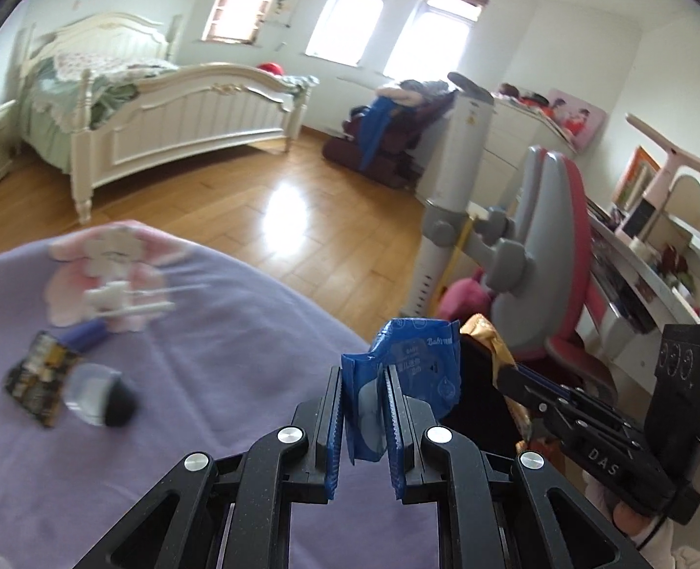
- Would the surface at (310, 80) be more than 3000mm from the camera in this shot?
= No
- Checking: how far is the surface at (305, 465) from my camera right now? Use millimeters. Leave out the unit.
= 68
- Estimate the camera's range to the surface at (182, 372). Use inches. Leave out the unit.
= 6.7
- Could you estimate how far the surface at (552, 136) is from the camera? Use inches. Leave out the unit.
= 57.9
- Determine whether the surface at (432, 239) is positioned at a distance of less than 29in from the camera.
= Yes
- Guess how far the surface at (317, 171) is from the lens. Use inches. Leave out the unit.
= 87.9
